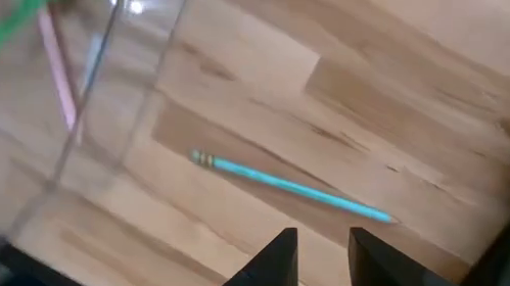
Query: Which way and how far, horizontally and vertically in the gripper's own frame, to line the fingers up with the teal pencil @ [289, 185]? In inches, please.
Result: left by 0.6 and down by 1.9
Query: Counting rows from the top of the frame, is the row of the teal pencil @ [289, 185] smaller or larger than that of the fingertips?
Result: smaller
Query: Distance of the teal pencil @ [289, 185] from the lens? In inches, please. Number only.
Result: 11.6
